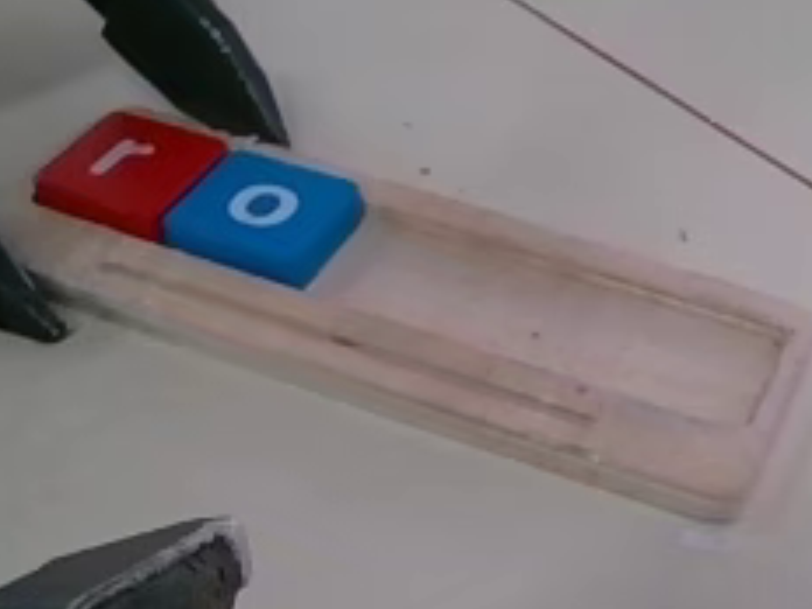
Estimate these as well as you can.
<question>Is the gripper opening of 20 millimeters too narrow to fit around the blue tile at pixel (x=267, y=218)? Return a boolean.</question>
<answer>true</answer>
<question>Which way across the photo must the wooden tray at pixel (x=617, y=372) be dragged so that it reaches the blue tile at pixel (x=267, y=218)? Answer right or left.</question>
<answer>left</answer>
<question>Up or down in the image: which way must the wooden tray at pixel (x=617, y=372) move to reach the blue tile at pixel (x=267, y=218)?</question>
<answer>up</answer>
